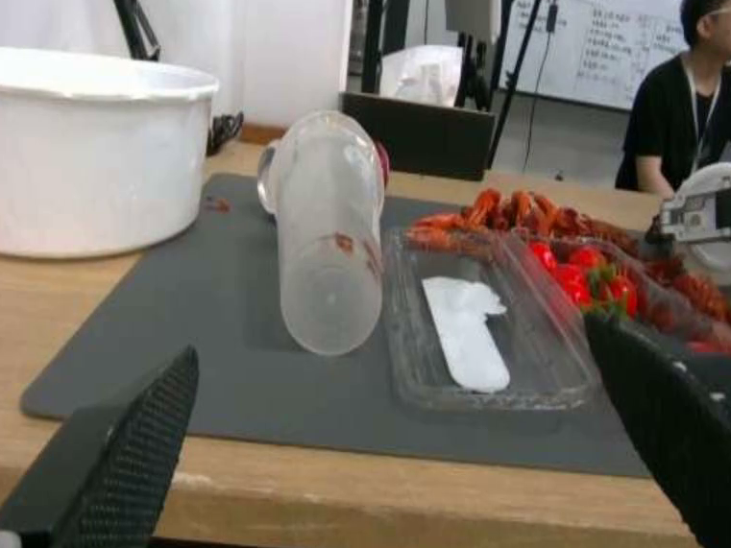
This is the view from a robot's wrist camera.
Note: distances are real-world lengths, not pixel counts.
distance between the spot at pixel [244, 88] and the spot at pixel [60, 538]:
0.74 metres
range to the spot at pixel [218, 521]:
0.19 metres
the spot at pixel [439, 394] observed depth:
0.24 metres
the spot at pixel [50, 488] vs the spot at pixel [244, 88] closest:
The spot at pixel [50, 488]
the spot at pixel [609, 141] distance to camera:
2.88 metres
